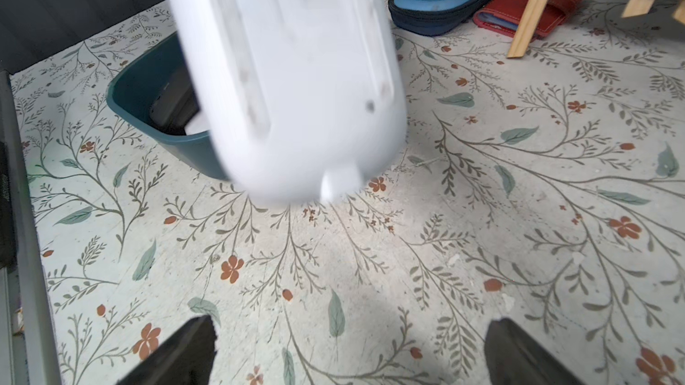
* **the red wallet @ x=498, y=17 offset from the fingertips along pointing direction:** 12.0 in
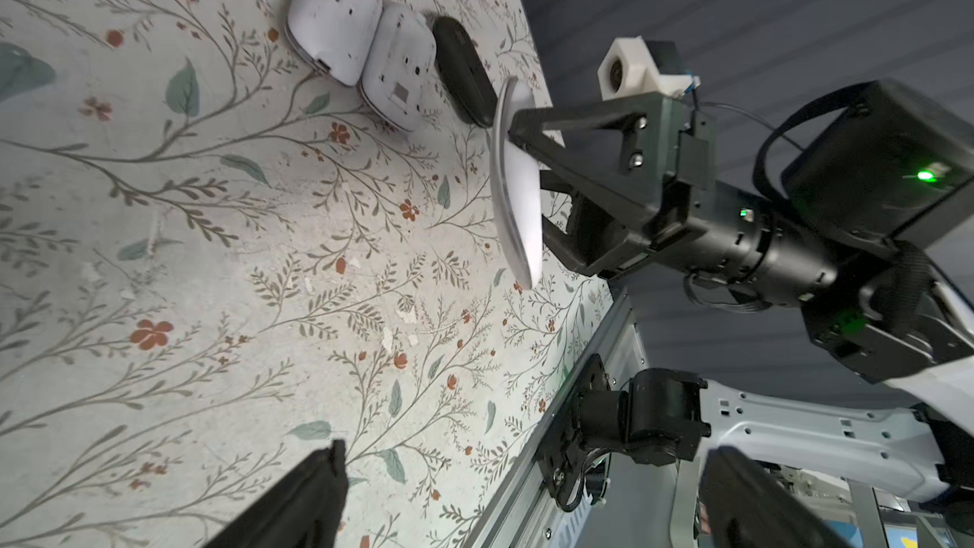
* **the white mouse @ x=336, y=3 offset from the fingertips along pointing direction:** 9.9 in
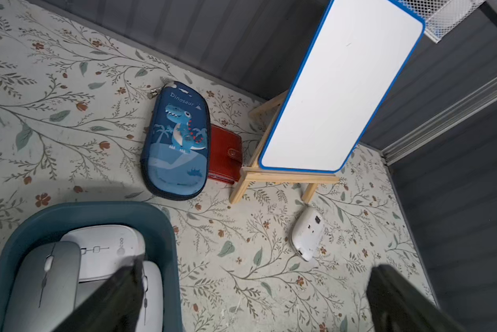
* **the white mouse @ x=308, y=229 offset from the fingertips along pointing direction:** 12.1 in
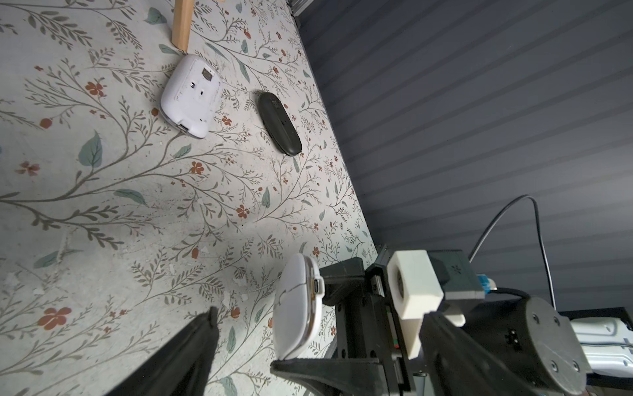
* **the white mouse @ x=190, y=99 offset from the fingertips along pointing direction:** 8.2 in
